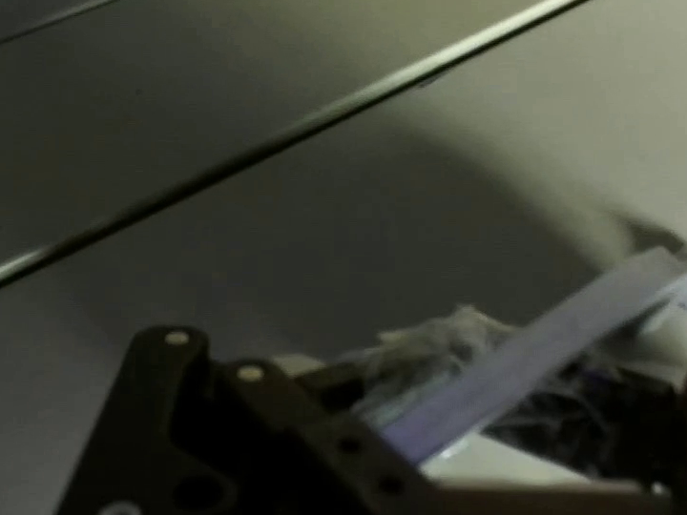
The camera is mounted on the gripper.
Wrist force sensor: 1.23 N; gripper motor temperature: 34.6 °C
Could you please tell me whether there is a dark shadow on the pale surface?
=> Yes, a dark shadow falls across the pale surface.
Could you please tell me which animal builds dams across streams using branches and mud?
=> The beaver
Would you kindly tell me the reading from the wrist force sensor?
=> 1.23 N
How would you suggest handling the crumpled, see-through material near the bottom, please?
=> Grip it gently and lift it slowly so that it doesn't snag or tear.
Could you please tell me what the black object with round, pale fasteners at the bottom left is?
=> It appears to be part of the robot's gripper.
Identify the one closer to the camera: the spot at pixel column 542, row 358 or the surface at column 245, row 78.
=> the spot at pixel column 542, row 358
